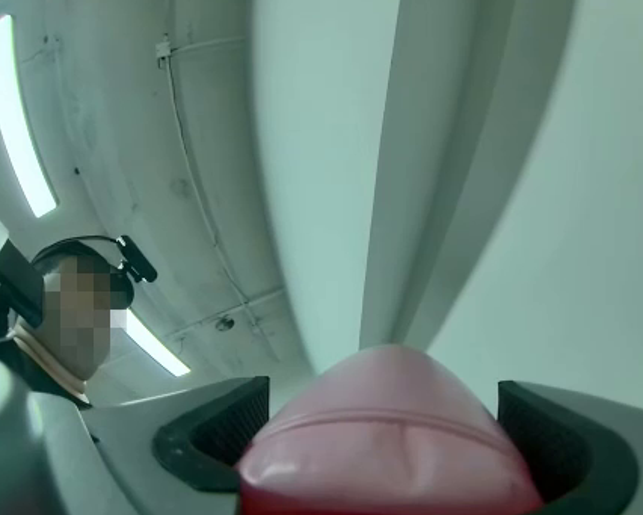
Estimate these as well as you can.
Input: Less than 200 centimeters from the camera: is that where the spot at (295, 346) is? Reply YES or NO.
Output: NO
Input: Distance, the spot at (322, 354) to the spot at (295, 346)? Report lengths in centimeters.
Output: 196.7
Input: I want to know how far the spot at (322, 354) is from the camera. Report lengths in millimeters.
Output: 1564
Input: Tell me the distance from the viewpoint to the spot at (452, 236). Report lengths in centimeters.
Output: 40.8
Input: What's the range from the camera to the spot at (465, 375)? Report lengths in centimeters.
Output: 46.8
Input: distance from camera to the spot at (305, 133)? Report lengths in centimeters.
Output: 57.4
